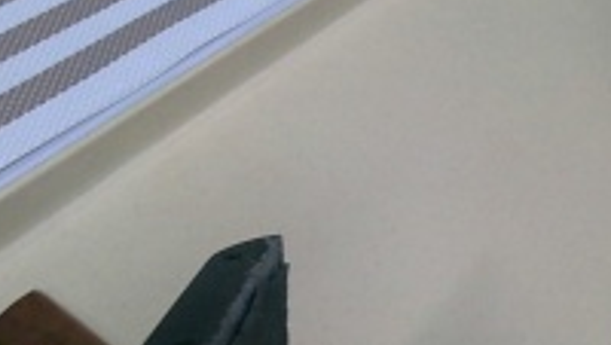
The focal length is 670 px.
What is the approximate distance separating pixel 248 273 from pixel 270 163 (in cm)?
11.6

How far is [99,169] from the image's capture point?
0.190 meters

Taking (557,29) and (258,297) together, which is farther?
(557,29)

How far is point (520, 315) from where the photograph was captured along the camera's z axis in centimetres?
17.1

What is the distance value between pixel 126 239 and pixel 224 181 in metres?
0.031

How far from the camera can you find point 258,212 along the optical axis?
0.188 meters

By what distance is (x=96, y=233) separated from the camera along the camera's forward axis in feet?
0.592

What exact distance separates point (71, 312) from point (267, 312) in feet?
0.313

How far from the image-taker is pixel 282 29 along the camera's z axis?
227 mm

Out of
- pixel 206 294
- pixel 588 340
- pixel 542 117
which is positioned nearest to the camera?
pixel 206 294

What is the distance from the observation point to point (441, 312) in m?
0.170

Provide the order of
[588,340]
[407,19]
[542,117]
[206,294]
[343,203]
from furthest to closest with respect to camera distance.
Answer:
1. [407,19]
2. [542,117]
3. [343,203]
4. [588,340]
5. [206,294]

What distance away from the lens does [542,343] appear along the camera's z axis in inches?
6.51

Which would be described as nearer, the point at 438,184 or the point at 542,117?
the point at 438,184

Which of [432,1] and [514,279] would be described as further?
[432,1]

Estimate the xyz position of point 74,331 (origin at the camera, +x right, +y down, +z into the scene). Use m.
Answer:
(-0.050, 0.035, 0.150)

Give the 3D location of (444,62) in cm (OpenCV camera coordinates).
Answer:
(5.0, -3.9, 23.6)

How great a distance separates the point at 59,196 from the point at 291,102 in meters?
0.074

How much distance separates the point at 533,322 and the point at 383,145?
0.072 meters

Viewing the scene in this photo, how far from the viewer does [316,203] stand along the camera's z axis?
0.192 metres

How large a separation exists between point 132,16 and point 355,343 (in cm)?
14.2

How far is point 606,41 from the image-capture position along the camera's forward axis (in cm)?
25.3

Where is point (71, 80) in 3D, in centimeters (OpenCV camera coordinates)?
(-7.1, -2.7, 22.1)
